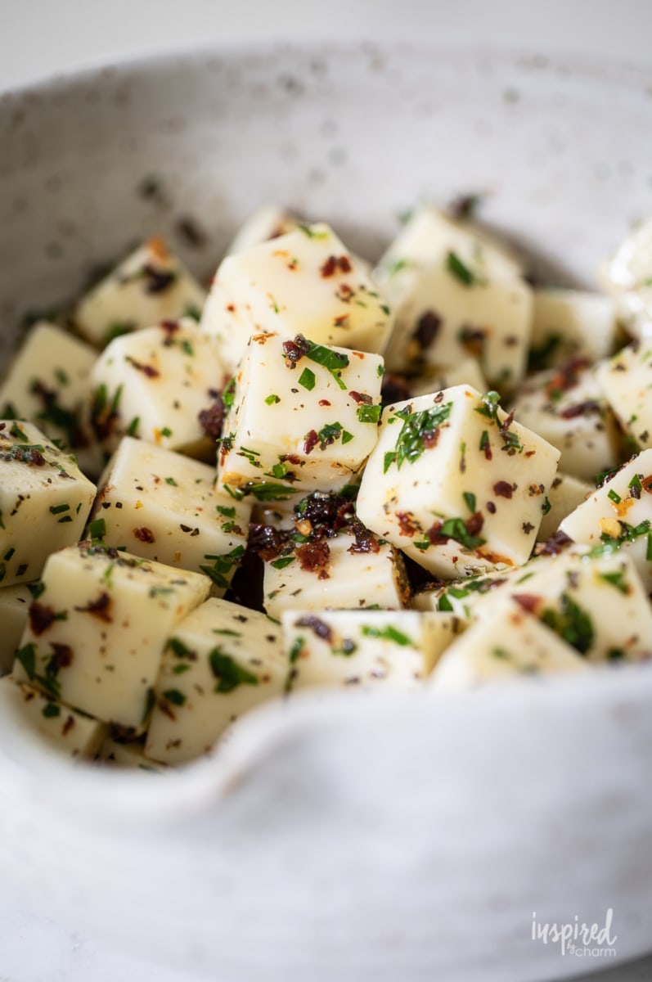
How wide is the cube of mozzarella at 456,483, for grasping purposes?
0.8 inches or so.
